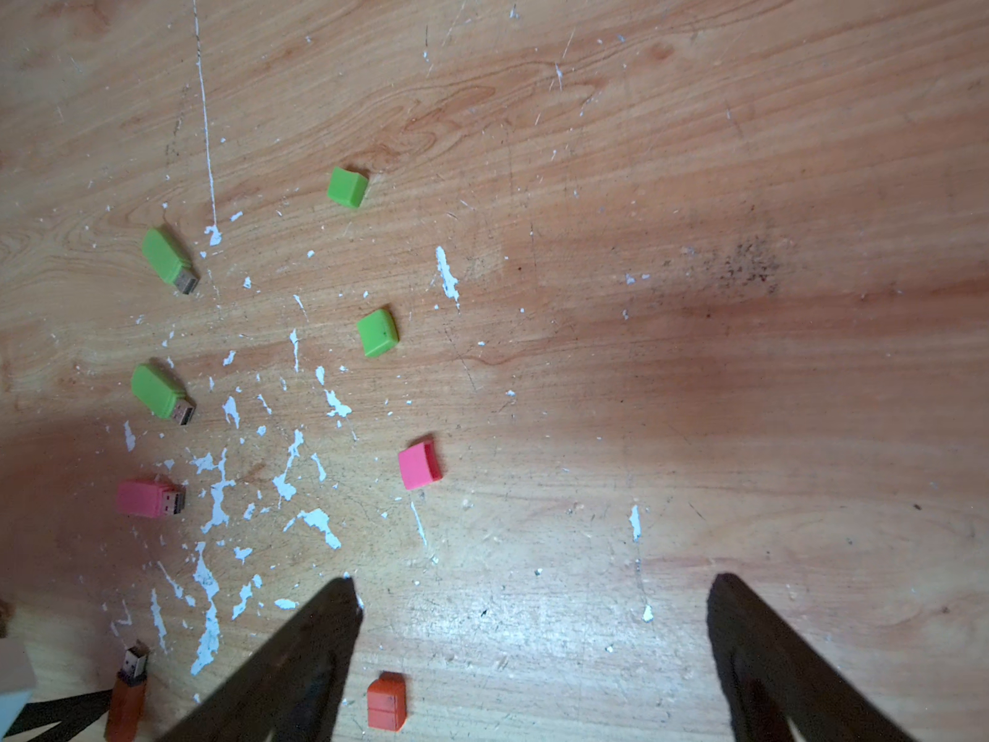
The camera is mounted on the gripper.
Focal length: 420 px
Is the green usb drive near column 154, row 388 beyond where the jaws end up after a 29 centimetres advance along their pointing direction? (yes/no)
No
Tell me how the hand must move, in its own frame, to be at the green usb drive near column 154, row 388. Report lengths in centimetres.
24 centimetres to the left, 4 centimetres down, 16 centimetres forward
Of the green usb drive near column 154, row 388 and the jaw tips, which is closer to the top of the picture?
The green usb drive near column 154, row 388
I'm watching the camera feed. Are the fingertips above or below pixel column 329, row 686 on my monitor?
Above
